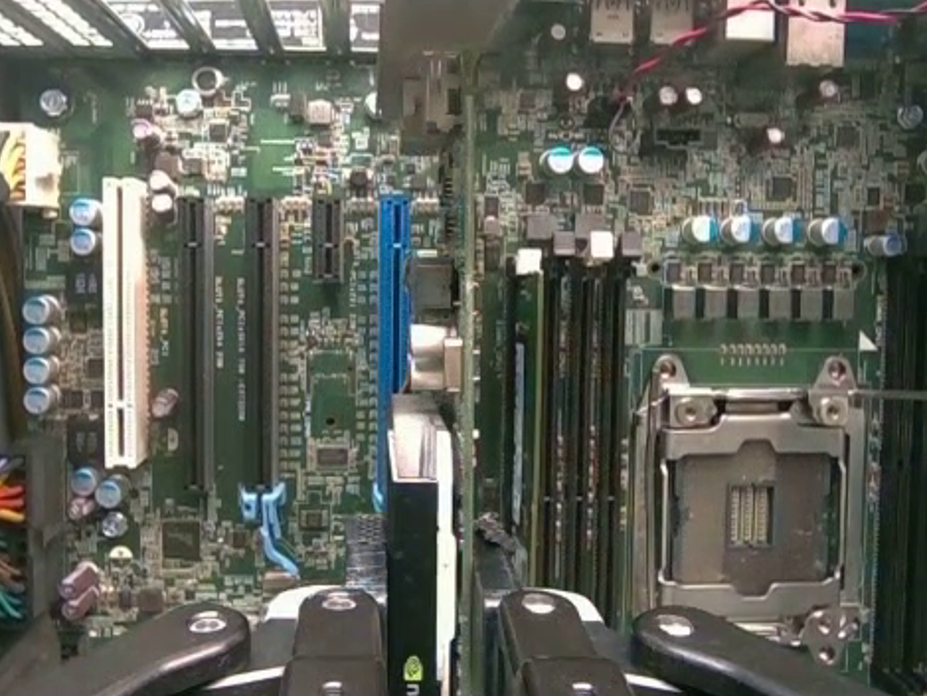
(1) What width must the gripper clear to close on the empty processor socket seen at (750, 507)? Tell me briefly.
Solution: Around 7.0 cm across.
